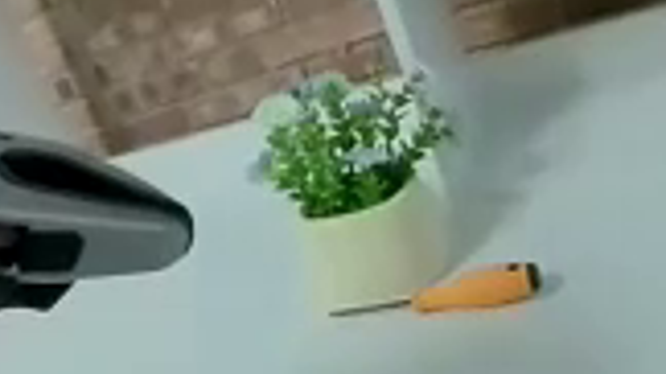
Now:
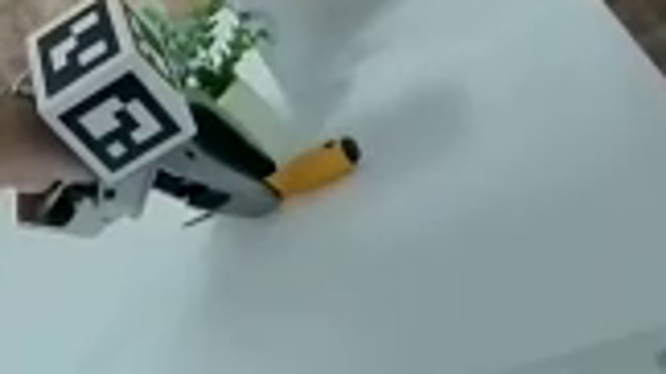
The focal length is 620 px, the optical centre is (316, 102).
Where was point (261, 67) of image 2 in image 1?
[434, 165]
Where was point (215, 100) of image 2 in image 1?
[390, 195]
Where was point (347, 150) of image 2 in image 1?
[530, 275]
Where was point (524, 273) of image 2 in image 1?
out of view
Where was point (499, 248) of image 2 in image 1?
out of view
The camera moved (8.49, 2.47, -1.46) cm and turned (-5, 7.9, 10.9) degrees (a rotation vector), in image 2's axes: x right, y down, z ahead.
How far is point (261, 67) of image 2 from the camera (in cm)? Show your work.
Match in image 1: (434, 165)
Lens distortion: small
Without the rotation = (434, 165) rotated by (5, -7.9, -10.9) degrees = (352, 95)
Parallax in x = 352 − 261 = 91 px
Pixels from centre = 352 − 316 = 36 px
Depth = (focal length × move right − pixels from centre × move ahead) / parallax = (620 × 8.49 − 36 × (-1.46)) / 91 = (5263.8 − (-52.56)) / 91 = 5316.36 / 91 = 58.4 cm
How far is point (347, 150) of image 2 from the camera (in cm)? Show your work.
Match in image 1: (530, 275)
Lens distortion: too large to triangulate
Depth ≈ 45.6 cm
